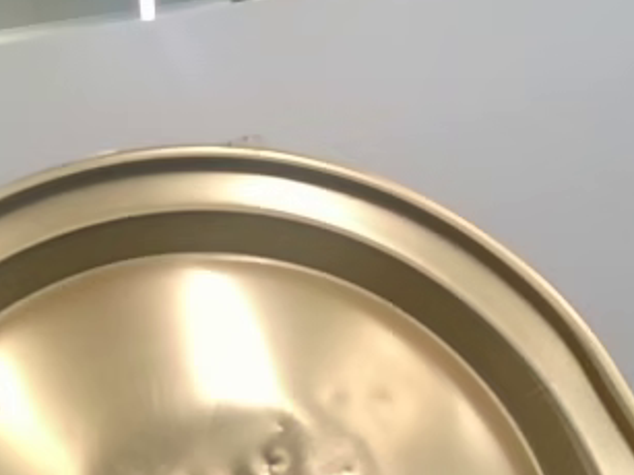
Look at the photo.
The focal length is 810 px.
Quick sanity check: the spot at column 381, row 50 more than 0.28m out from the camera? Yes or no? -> yes
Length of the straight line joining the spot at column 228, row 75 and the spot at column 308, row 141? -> 0.048m
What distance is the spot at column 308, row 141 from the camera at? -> 0.365m
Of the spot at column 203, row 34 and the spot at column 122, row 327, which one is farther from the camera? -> the spot at column 203, row 34
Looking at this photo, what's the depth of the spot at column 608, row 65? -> 0.405m
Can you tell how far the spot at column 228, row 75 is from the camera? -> 0.373m
